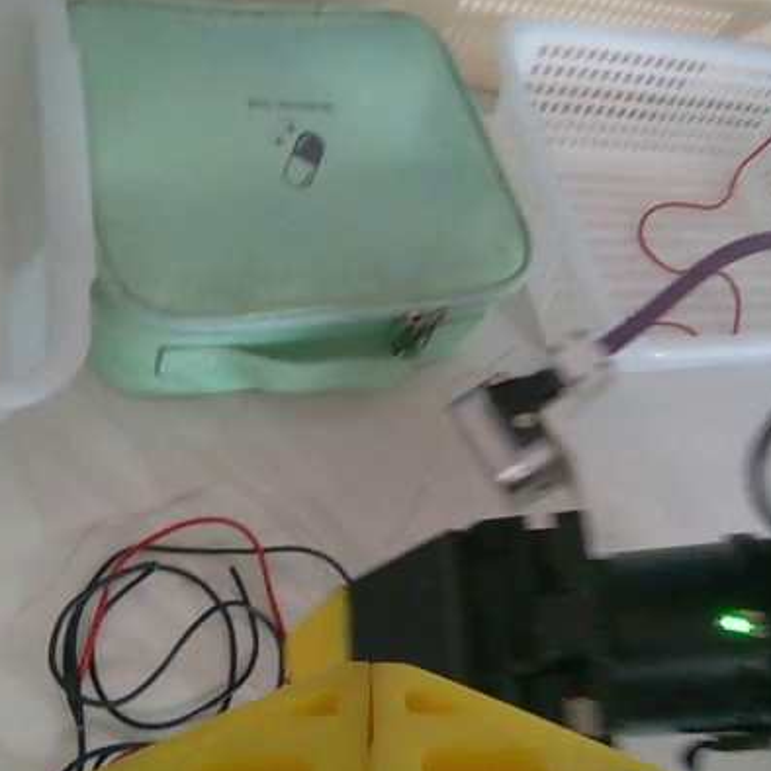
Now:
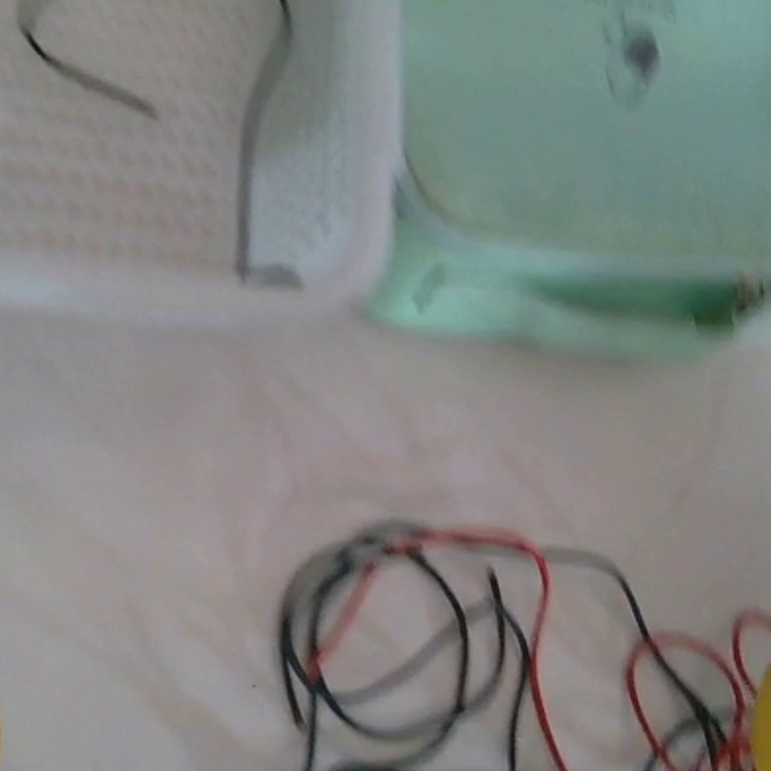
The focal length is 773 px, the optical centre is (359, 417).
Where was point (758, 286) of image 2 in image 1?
[429, 321]
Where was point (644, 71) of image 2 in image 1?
[313, 166]
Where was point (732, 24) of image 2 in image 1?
[385, 119]
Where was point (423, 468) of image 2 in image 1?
[184, 511]
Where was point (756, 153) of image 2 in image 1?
[412, 217]
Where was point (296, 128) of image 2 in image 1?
[26, 248]
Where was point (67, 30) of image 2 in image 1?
out of view
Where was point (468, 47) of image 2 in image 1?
[157, 167]
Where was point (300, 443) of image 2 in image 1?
[71, 507]
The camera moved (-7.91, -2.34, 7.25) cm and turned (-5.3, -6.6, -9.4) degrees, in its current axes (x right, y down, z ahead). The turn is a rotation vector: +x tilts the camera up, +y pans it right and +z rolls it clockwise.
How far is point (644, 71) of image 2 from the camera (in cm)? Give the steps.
In image 1: (313, 166)
Lens distortion: small
Corrected for the turn = (313, 166) rotated by (5.3, 6.6, 9.4) degrees = (451, 87)
Parallax in x = 451 - 644 = -193 px
Pixels from centre = 451 - 359 = 92 px
Depth = (focal length * move right - pixels from centre * move ahead) / parallax = (773 * (-7.91) - 92 * 7.25) / (-193) = (-6114.43 - 667) / (-193) = -6781.43 / (-193) = 35.1 cm
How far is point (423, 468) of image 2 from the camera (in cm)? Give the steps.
In image 1: (184, 511)
Lens distortion: small
Corrected for the turn = (184, 511) rotated by (5.3, 6.6, 9.4) degrees = (269, 416)
Parallax in x = 269 - 423 = -154 px
Pixels from centre = 269 - 359 = -90 px
Depth = (focal length * move right - pixels from centre * move ahead) / parallax = (773 * (-7.91) - (-90) * 7.25) / (-154) = (-6114.43 - (-652.5)) / (-154) = -5461.93 / (-154) = 35.5 cm
